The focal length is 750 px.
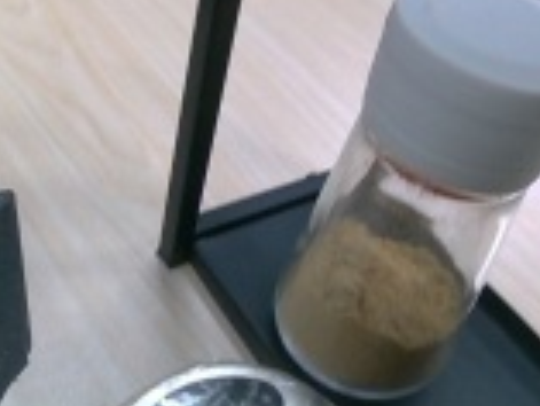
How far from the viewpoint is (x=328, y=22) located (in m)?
0.585

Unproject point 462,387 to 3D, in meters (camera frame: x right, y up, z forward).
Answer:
(0.092, -0.088, 0.359)

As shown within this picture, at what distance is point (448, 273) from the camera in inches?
10.90

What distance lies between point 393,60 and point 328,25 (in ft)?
1.160

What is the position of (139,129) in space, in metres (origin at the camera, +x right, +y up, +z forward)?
(-0.077, 0.044, 0.446)

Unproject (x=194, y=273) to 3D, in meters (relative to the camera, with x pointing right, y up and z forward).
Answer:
(-0.038, -0.035, 0.376)

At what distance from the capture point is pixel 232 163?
44.3 centimetres

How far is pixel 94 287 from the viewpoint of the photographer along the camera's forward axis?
1.177 ft

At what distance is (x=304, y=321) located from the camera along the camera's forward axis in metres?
0.314

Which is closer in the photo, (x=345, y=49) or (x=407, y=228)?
(x=407, y=228)

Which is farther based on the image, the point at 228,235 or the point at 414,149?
the point at 228,235

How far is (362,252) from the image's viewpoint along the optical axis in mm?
278

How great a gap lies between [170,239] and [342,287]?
0.106 m

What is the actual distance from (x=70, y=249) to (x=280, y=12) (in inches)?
11.43

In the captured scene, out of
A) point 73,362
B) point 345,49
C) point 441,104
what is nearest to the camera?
point 441,104

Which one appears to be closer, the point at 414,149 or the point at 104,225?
the point at 414,149

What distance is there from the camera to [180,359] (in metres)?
0.341

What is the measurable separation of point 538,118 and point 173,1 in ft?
1.256

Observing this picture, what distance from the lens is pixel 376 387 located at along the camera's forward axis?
1.058 ft

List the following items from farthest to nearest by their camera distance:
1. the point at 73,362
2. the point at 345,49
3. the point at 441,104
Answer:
the point at 345,49, the point at 73,362, the point at 441,104

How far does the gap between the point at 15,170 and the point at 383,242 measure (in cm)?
22.1

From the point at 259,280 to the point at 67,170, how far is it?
12.5 cm

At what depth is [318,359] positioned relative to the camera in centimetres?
31.8
